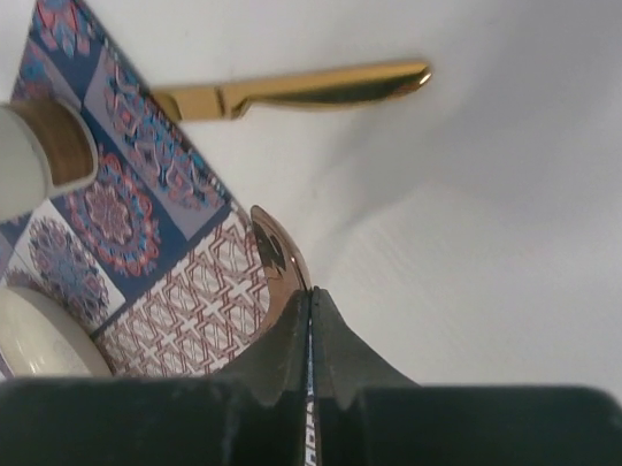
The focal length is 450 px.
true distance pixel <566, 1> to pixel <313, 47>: 10 cm.
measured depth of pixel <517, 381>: 22 cm.
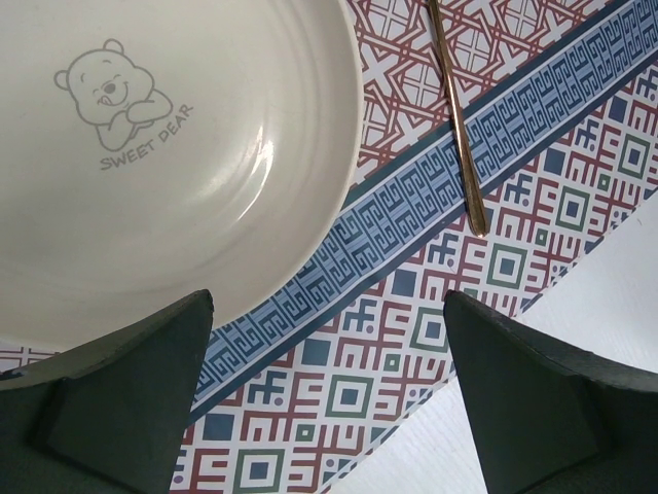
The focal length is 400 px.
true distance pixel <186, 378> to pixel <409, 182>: 15 cm.
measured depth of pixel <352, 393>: 23 cm.
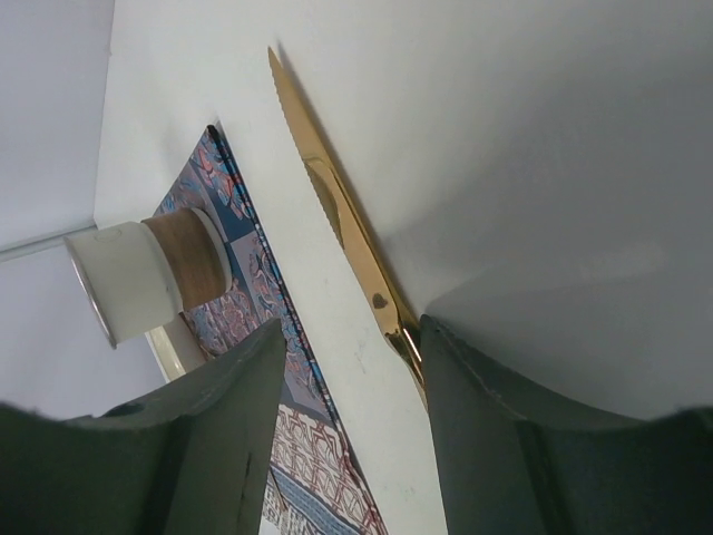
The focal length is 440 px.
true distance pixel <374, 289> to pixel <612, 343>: 8 cm.
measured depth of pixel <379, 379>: 19 cm.
